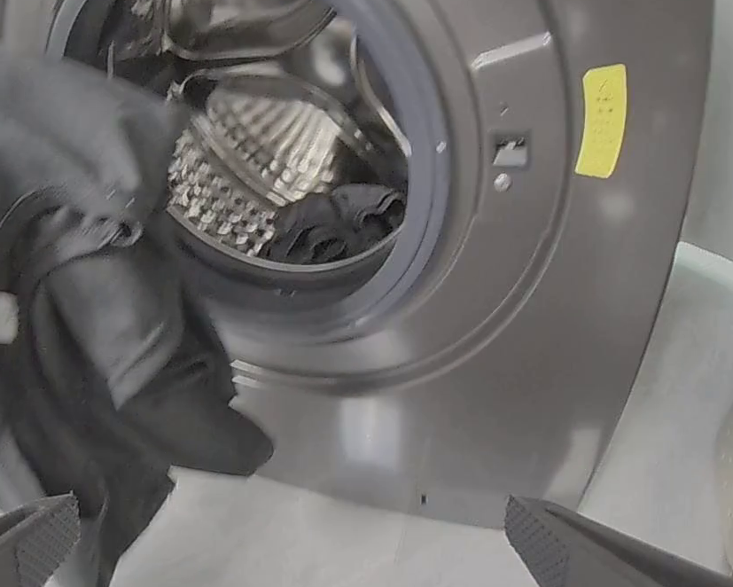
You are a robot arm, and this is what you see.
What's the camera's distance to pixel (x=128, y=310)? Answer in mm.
201 mm.

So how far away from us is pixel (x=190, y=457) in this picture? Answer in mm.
248 mm.

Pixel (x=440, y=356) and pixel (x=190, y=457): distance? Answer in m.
0.197 m.

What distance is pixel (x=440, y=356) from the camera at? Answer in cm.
35.5 cm.

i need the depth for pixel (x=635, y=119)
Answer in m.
0.207 m.

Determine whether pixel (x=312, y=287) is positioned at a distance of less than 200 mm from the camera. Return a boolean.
False

